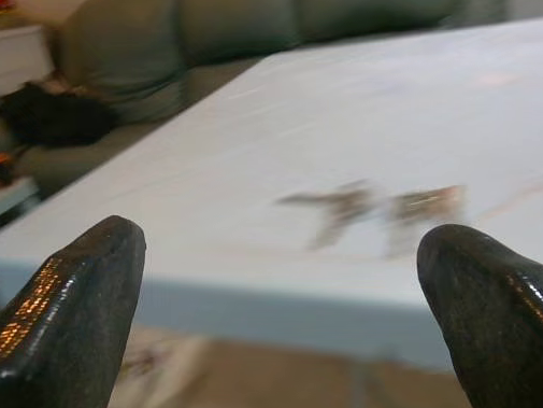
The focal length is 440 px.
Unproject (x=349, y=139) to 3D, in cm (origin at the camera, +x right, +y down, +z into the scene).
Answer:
(7.2, -6.0, 40.9)

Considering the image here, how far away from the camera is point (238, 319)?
0.235 m

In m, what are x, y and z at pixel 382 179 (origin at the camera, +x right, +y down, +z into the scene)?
(0.079, -0.018, 0.320)

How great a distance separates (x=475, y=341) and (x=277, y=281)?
154 mm

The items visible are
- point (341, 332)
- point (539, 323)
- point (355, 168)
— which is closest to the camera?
point (539, 323)

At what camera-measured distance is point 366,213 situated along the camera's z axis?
0.915 ft

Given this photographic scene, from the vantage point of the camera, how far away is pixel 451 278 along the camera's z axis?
89 mm

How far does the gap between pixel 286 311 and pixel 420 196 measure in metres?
0.124

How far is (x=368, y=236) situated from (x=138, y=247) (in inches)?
7.17

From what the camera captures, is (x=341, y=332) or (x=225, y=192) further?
(x=225, y=192)

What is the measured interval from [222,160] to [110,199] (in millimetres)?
108

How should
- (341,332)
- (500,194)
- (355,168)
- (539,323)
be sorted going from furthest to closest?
(355,168), (500,194), (341,332), (539,323)

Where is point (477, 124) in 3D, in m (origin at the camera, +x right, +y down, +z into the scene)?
(0.182, -0.070, 0.398)

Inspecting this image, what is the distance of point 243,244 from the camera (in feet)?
0.879

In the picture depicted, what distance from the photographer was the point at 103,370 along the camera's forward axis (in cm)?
7.3

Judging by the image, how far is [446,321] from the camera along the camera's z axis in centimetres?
9.2

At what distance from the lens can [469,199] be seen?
0.276 meters

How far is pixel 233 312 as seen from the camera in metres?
0.235

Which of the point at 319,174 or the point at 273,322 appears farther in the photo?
the point at 319,174

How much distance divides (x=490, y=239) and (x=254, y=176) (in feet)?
0.928

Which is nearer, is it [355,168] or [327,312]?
[327,312]

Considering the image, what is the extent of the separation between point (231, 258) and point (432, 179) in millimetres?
153

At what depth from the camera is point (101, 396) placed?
0.237 ft
